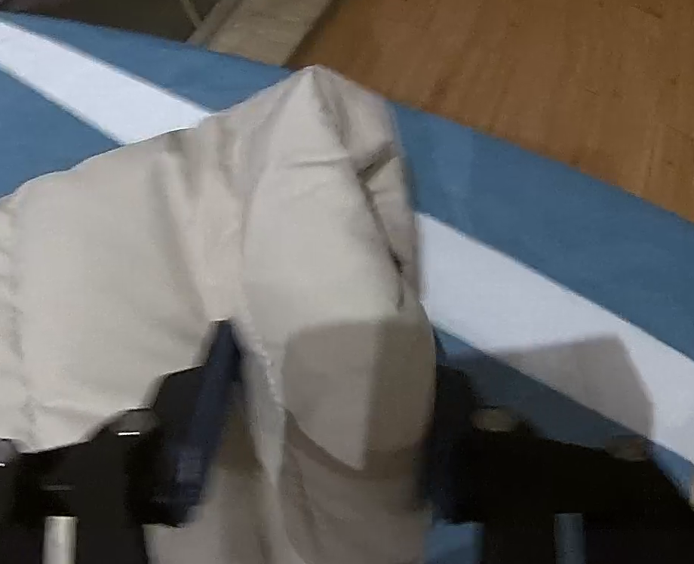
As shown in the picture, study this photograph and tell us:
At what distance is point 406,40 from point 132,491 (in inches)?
41.14

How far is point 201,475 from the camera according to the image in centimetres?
7.6

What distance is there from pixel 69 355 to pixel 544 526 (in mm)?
133

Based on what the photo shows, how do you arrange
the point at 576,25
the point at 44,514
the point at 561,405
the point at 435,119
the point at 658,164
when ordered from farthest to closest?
the point at 576,25 > the point at 658,164 > the point at 435,119 > the point at 561,405 > the point at 44,514

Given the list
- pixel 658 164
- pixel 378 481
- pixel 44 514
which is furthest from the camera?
pixel 658 164

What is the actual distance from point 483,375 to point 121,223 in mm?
123

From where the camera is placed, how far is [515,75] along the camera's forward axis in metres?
0.86

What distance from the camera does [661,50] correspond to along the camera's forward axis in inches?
32.84

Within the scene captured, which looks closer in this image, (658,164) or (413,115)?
(413,115)

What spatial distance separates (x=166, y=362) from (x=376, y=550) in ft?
0.26

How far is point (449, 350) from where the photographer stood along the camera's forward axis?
138 mm

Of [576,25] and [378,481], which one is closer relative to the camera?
[378,481]

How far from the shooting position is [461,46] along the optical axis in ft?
2.96

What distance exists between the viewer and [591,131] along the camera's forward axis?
31.65 inches

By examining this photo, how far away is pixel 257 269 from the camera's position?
0.12 meters

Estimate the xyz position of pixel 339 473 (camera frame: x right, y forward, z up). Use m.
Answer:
(-0.001, 0.102, -0.044)

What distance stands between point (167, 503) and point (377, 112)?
122mm

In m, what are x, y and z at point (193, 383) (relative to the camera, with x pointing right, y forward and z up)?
(-0.032, 0.093, -0.022)

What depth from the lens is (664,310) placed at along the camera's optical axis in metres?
0.13

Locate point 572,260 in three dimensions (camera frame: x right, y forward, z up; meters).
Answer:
(0.073, 0.138, 0.005)

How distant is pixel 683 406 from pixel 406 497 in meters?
0.10

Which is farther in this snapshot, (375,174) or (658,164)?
(658,164)

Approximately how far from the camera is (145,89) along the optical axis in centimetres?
18.8
